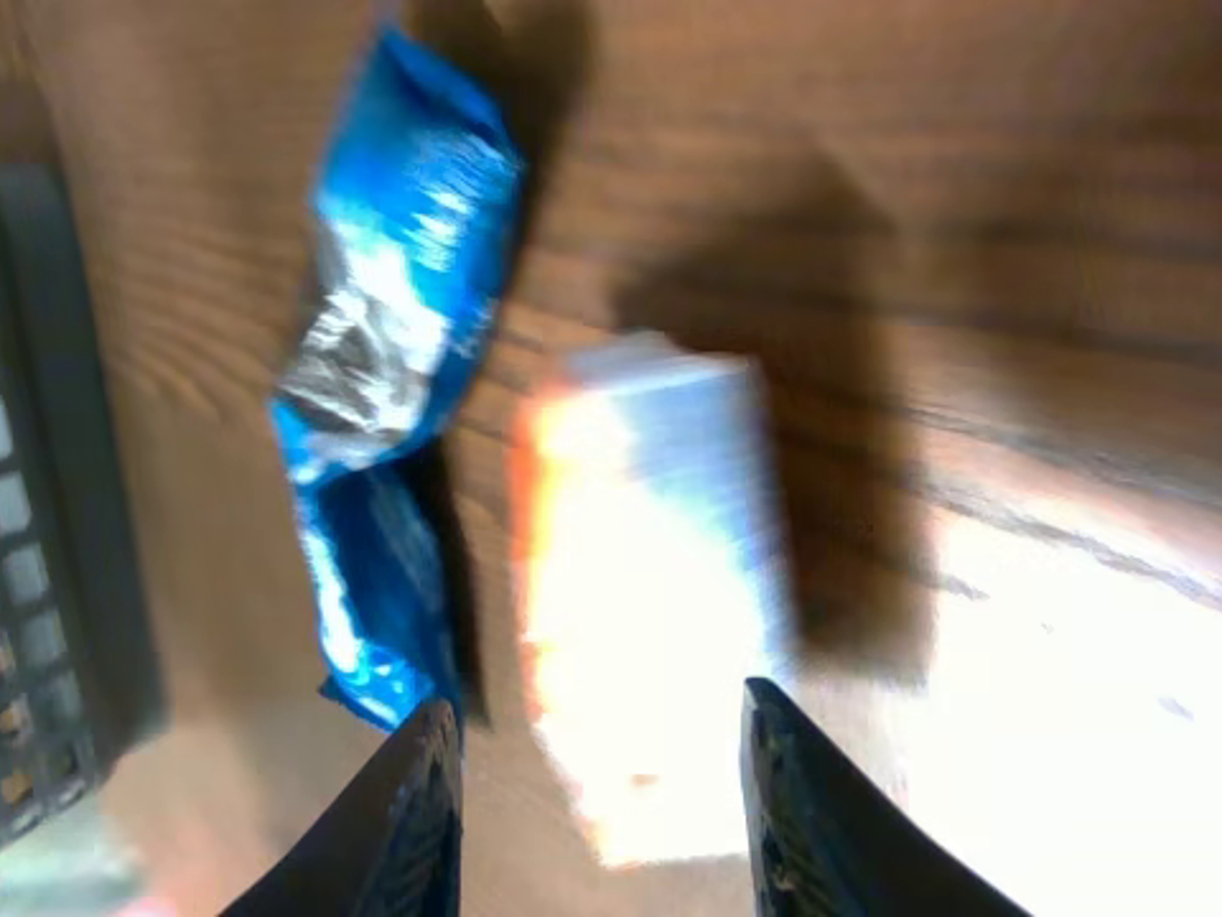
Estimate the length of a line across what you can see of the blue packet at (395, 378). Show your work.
Real size: about 3.8 cm
Edges: (291, 366), (465, 387)
Apparent size = sqrt((465 - 291)^2 + (387 - 366)^2) = 175 px
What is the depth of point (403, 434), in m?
0.184
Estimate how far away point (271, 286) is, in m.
0.259
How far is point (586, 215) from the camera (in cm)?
16.1
